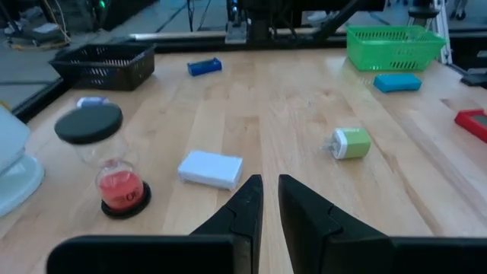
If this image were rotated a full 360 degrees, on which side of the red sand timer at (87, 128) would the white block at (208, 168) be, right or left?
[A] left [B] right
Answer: B
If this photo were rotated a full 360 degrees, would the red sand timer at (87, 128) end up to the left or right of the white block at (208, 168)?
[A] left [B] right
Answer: A
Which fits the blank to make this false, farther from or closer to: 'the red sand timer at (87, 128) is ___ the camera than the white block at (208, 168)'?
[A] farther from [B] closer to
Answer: A
